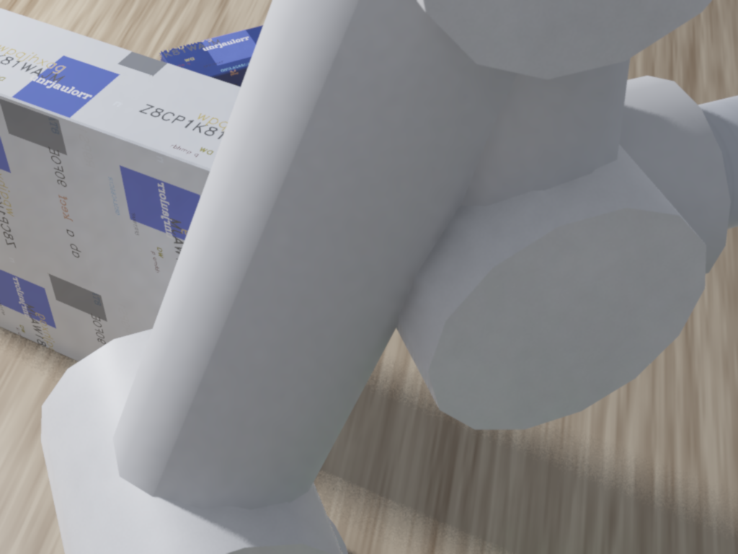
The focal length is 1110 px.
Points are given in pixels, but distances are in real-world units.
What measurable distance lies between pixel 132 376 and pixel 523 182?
7.28 inches

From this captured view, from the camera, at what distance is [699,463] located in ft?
1.93

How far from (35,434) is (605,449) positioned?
0.31m

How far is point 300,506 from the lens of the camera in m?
0.41

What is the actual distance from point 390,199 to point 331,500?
11.40 inches

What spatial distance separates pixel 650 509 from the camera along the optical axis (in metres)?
0.57

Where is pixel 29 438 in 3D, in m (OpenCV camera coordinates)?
(-0.183, 0.087, 0.596)

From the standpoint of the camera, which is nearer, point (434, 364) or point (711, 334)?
point (434, 364)

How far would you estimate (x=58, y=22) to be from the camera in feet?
2.88

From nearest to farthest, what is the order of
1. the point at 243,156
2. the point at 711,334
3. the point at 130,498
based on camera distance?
1. the point at 243,156
2. the point at 130,498
3. the point at 711,334

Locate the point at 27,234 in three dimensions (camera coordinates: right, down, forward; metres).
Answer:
(-0.175, -0.022, 0.569)

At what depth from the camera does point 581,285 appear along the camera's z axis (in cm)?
35.0

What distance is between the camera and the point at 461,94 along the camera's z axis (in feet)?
0.98

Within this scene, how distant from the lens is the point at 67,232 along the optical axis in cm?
54.9

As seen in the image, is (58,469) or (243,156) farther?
(58,469)

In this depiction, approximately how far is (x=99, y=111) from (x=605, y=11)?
0.28 metres

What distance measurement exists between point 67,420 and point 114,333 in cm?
15.5

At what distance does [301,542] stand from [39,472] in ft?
0.78

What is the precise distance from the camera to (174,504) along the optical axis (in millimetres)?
394

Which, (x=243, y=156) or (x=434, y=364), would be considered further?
(x=434, y=364)

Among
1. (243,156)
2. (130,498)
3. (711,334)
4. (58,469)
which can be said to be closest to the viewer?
(243,156)

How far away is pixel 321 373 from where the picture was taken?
1.174 feet

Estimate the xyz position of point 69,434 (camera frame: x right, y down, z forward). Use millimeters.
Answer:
(-118, 62, 436)
